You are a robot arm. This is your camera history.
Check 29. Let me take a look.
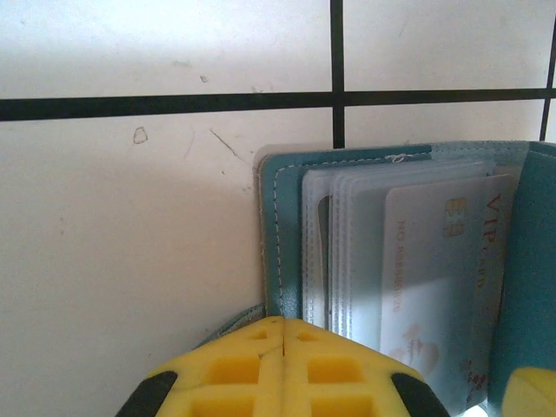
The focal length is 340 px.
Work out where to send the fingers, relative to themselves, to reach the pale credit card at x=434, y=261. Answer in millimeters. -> 46 millimeters to the right, 13 millimeters up, 16 millimeters forward
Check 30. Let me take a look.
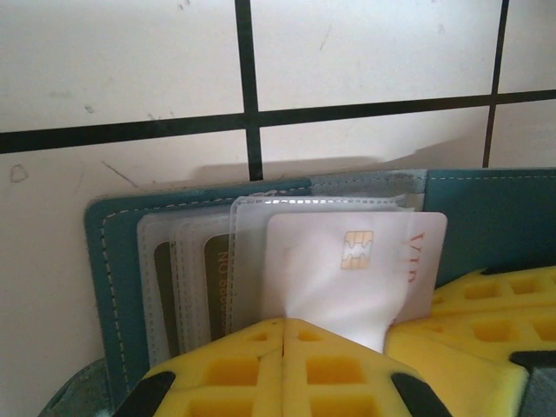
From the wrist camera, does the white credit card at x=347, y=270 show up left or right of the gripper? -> right
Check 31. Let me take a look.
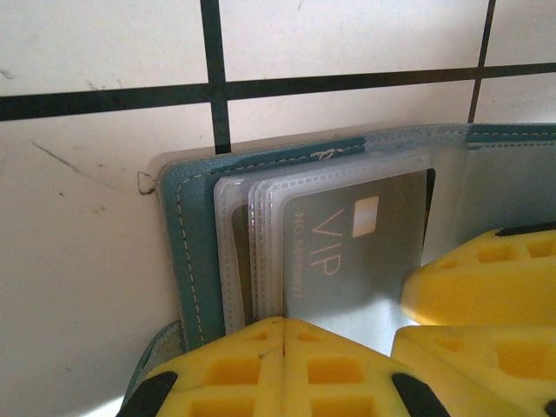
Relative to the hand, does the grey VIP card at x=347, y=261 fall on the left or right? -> right
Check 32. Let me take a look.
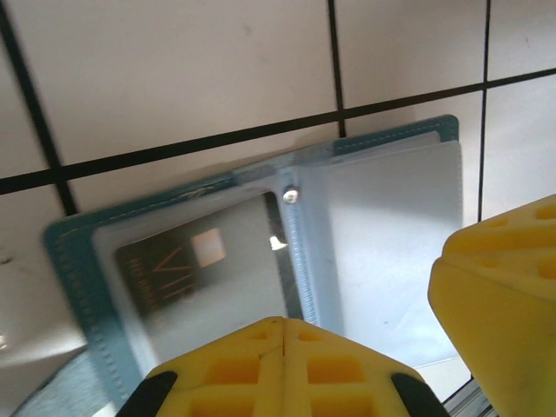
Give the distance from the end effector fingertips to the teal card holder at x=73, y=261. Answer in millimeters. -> ~61 millimeters
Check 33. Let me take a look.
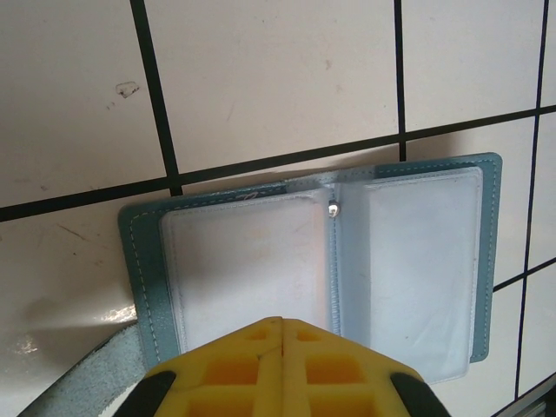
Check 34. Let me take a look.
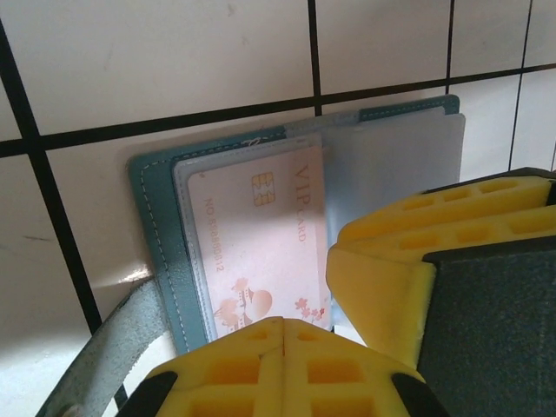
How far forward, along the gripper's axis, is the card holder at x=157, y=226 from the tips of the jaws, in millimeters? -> ~26 millimeters
